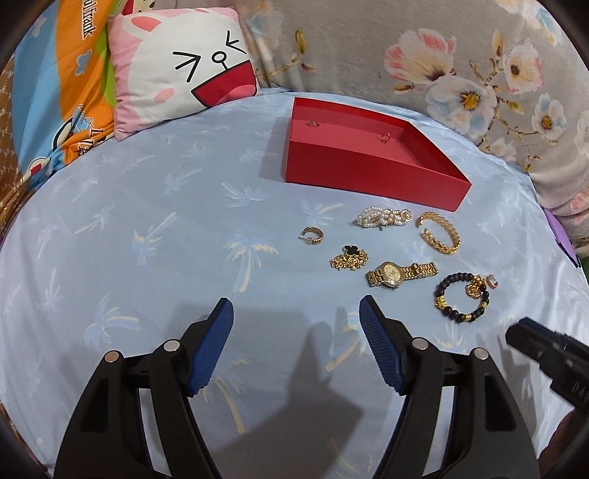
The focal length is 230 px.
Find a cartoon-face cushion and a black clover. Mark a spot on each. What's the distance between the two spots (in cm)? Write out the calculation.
Cartoon-face cushion: at (180, 63), depth ~ 29.9 cm
Black clover: at (350, 258), depth ~ 17.8 cm
Gap across the image ~ 44.7 cm
Depth gap = 29.9 - 17.8 = 12.1 cm
Straight-line distance = sqrt(gap across the image**2 + depth gap**2) = sqrt(44.7**2 + 12.1**2) = 46.3 cm
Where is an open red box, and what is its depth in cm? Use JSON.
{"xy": [368, 166], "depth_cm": 22.2}
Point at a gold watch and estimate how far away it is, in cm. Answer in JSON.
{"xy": [399, 275], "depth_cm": 16.7}
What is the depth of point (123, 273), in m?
0.139
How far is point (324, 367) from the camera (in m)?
0.120
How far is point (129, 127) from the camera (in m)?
0.307
